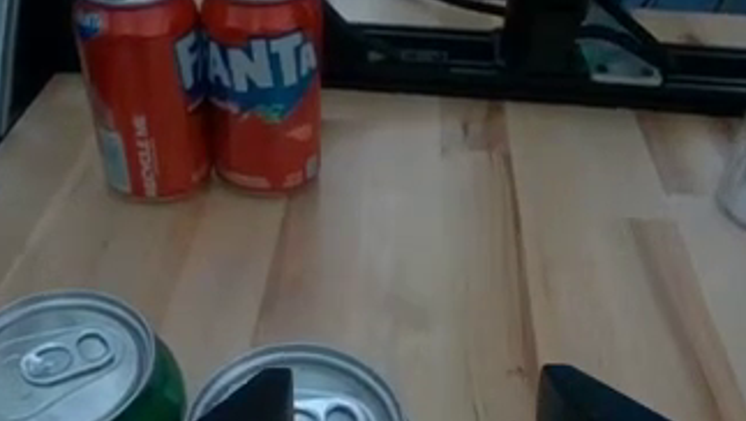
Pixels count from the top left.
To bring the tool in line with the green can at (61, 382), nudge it left.
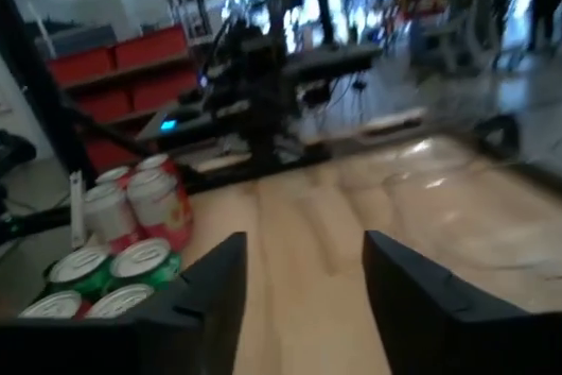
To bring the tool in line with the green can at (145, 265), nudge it left.
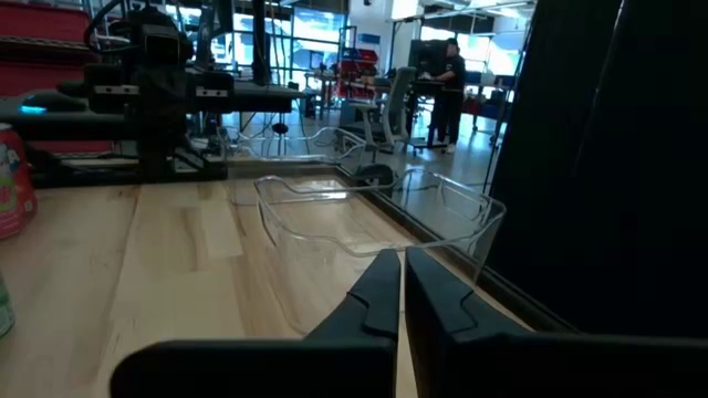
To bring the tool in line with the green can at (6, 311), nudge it left.
